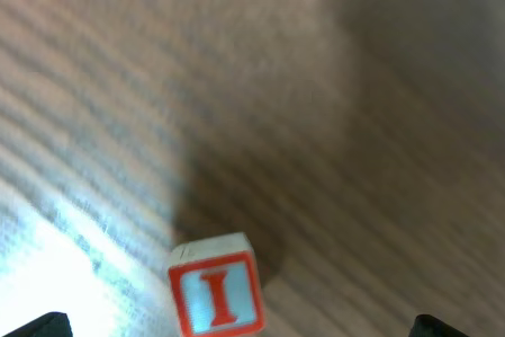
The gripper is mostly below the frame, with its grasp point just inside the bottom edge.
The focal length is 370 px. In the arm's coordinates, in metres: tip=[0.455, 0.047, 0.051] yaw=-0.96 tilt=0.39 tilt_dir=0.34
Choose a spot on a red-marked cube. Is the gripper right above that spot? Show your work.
Red-marked cube: pixel (213, 264)
Spot straight below the gripper: (224, 294)
Gap right in the image ≈ -0.004 m
Gap up in the image ≈ 0.010 m
Image right, in the arm's axes = (cos(yaw), sin(yaw)) = (cos(-0.96), sin(-0.96)) = (0.574, -0.819)
Image up, in the arm's axes = (-sin(yaw), cos(yaw)) = (0.819, 0.574)
Move = gap right · image right + gap up · image up = -0.004 · (0.574, -0.819) + 0.010 · (0.819, 0.574) = (0.006, 0.009) m
New position = tip + move = (0.455, 0.047) + (0.006, 0.009) = (0.461, 0.056) m
Distance to move = √(0.006² + 0.009²) = 0.011 m
Lined up (within 0.02 m)? 0.011 < 0.02, so yes
